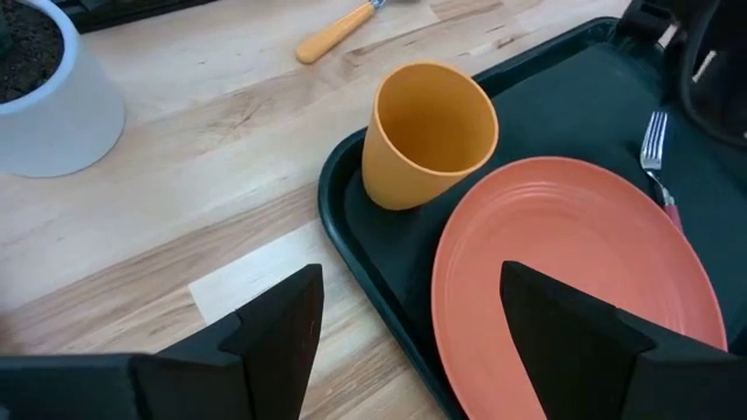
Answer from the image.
Which of left or right would make the claim 'the orange-yellow handle at 315,47 isn't on the gripper's ___' the truth, judging by the camera view?
right
With x growing to the right, is centre_x minus the plate at 553,215's x less than zero?
yes
